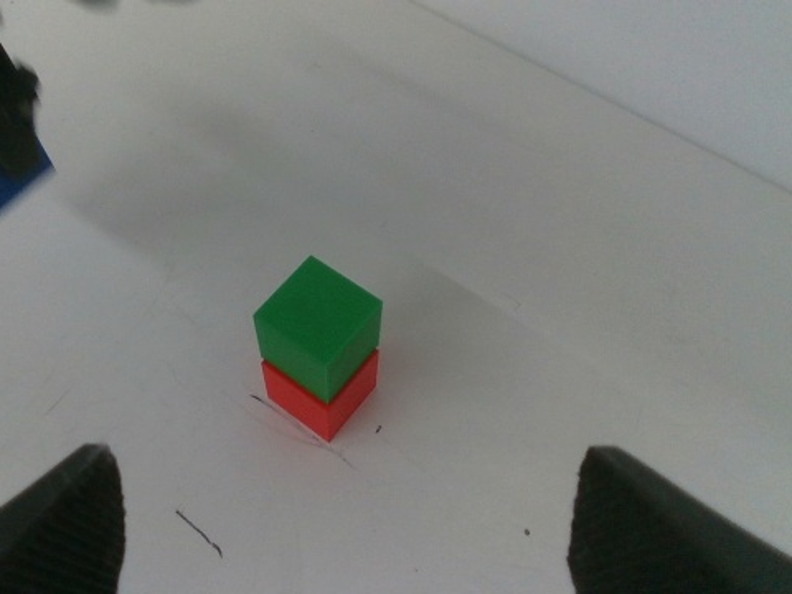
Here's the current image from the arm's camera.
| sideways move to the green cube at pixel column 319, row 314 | left by 0.3 centimetres |
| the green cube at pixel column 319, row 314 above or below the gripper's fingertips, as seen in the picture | above |
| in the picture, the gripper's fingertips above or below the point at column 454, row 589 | above |
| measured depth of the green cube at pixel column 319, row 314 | 38.7 centimetres |
